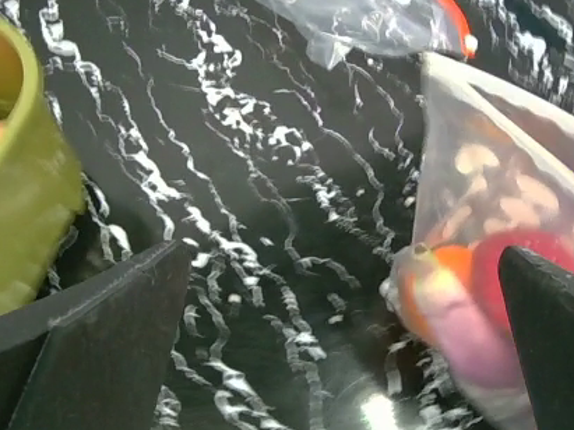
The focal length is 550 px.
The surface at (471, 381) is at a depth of 33.1 centimetres.
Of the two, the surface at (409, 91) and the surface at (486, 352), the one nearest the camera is the surface at (486, 352).
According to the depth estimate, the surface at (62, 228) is 49.1 centimetres from the camera.
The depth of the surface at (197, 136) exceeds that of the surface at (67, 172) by 8.7 centimetres.
